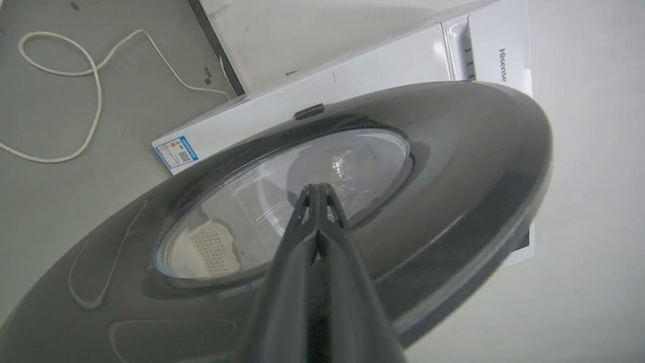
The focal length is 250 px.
Prompt: How far does the camera sit from point <354, 60>? In centimeters, please.
Response: It's roughly 53cm from the lens.

Prompt: How far does the camera sit from point <119, 174>? In centimeters, please.
Response: It's roughly 57cm from the lens.

Prompt: How far does the camera sit from point <183, 132>? In centimeters, please.
Response: It's roughly 64cm from the lens.

